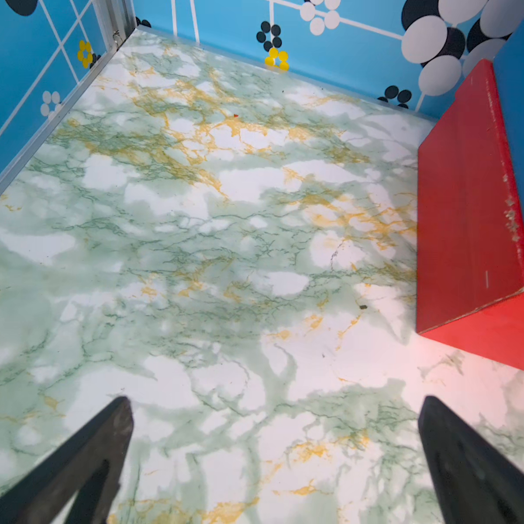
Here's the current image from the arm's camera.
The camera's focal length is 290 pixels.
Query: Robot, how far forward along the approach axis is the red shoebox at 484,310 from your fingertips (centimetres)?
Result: Roughly 10.5 cm
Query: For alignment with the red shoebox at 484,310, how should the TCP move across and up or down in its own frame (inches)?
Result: Right by 6.0 in; down by 1.7 in
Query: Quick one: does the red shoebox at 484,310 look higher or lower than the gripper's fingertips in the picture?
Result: Higher
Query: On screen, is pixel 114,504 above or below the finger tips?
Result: Below
